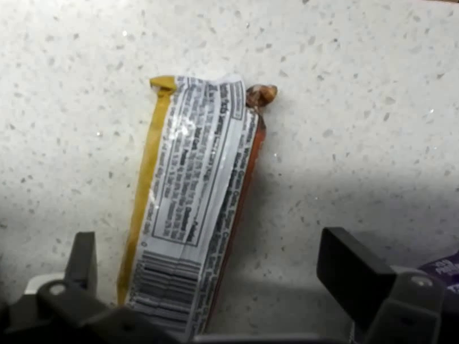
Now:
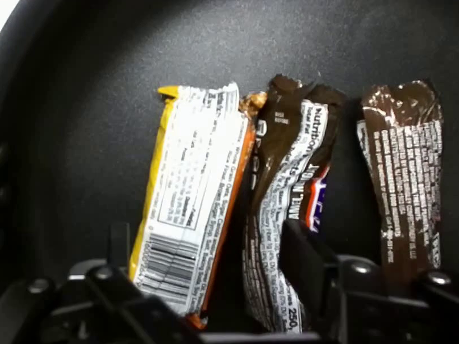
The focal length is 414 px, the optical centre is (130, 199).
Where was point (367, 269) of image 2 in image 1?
on the gripper
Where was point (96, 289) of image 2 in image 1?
on the gripper
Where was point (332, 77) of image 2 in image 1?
out of view
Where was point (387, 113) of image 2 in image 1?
out of view
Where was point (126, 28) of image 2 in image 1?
out of view
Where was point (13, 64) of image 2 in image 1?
out of view
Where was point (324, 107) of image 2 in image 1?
out of view
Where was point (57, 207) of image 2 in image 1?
out of view
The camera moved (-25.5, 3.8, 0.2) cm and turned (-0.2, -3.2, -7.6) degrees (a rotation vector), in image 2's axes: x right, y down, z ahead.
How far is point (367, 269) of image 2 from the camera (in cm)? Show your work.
In image 1: it moves with the camera, so can't triangulate
Depth: about 11.6 cm
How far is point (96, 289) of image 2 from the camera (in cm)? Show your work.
In image 1: it moves with the camera, so can't triangulate
Depth: about 11.3 cm
